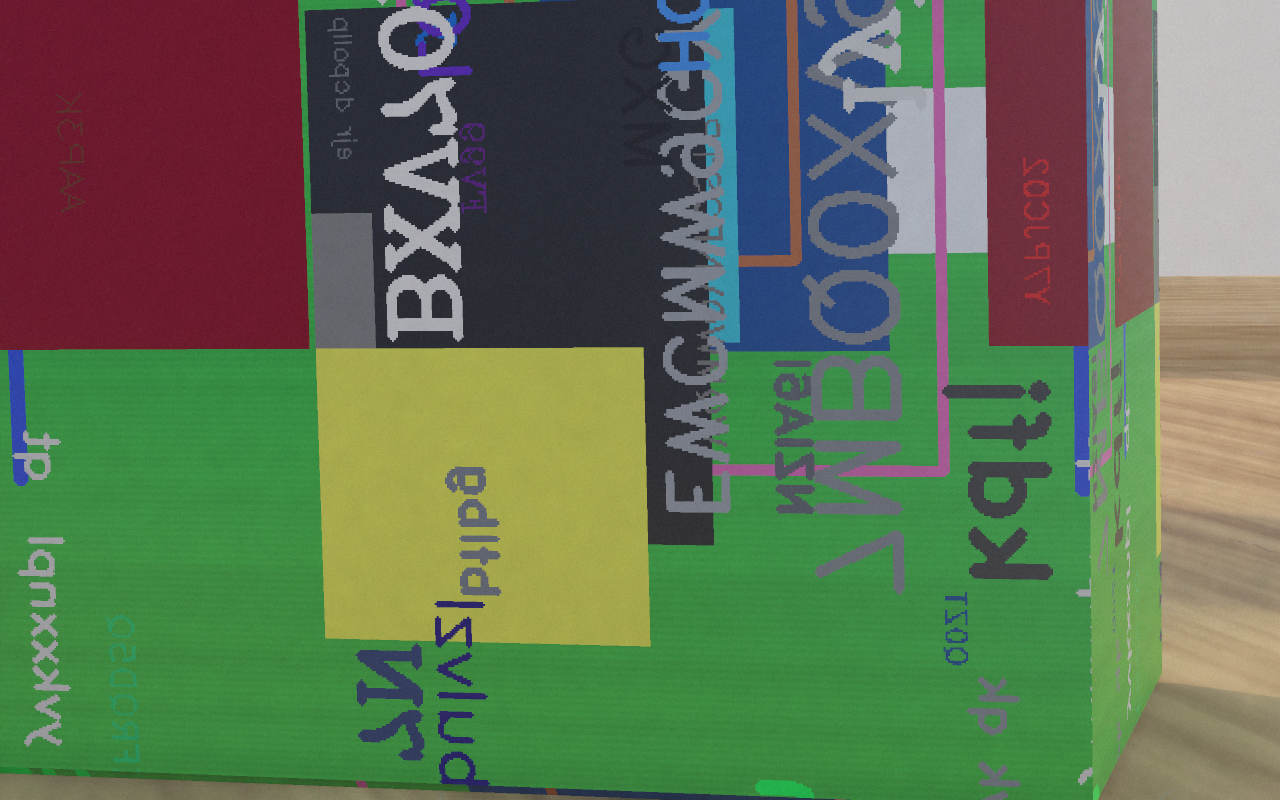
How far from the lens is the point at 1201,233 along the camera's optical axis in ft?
10.414

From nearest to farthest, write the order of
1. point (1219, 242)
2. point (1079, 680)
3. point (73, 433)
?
point (1079, 680)
point (73, 433)
point (1219, 242)

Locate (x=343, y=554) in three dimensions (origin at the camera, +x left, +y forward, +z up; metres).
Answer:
(0.026, 0.252, -0.014)

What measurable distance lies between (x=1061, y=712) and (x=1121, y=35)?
62 millimetres

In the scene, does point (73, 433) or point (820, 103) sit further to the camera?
point (73, 433)

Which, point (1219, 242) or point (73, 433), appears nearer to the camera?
point (73, 433)

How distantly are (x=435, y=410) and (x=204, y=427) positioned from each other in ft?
0.071

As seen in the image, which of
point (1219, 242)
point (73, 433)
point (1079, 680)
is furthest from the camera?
point (1219, 242)

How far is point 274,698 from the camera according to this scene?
255 millimetres

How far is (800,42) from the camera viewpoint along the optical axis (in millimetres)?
237

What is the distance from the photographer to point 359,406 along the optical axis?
250mm

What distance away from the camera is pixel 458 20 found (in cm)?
24.5

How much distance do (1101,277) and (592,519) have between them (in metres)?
0.048

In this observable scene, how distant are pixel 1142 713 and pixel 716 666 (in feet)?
0.183

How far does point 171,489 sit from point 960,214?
7.5 cm

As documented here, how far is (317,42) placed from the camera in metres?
0.248

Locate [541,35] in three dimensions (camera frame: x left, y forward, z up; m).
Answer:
(0.008, 0.243, 0.031)

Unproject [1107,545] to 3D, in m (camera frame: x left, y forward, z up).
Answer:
(-0.040, 0.246, -0.012)

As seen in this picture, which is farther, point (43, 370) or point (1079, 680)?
point (43, 370)

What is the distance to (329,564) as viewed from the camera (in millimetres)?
252

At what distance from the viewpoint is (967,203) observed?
234mm

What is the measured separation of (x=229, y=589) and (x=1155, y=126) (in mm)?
104

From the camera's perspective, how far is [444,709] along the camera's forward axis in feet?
0.822
